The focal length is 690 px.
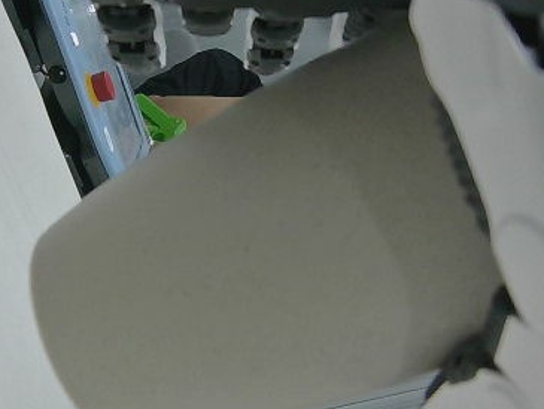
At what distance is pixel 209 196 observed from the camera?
0.403ft

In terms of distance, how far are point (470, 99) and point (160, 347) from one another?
0.240ft

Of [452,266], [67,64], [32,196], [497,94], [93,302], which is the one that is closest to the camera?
[497,94]

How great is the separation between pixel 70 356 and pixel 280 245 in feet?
0.166

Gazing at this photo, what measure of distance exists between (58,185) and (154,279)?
429mm

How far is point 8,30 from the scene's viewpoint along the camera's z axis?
500 millimetres

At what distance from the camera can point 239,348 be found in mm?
122

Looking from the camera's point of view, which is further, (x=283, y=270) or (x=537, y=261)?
(x=283, y=270)

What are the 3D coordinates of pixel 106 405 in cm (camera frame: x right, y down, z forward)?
(-3.3, 4.0, 13.7)

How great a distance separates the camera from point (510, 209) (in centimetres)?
8.6

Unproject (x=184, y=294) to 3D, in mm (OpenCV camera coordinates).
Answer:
(-16, 16, 123)

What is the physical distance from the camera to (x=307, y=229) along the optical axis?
115 millimetres

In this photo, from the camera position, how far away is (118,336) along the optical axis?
129mm

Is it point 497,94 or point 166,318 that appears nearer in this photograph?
point 497,94

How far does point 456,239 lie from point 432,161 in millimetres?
12

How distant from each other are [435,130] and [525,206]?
0.028 m

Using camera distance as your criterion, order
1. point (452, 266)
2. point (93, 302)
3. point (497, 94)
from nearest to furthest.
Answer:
1. point (497, 94)
2. point (452, 266)
3. point (93, 302)

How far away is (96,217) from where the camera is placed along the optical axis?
0.136 meters

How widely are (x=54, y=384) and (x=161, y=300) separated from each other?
1.133ft

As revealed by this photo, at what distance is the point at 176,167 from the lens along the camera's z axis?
12.9 centimetres

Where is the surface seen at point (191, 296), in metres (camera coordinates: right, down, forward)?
(-0.014, 0.016, 0.123)

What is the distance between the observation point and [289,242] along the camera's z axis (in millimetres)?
116

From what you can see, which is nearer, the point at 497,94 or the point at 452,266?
the point at 497,94
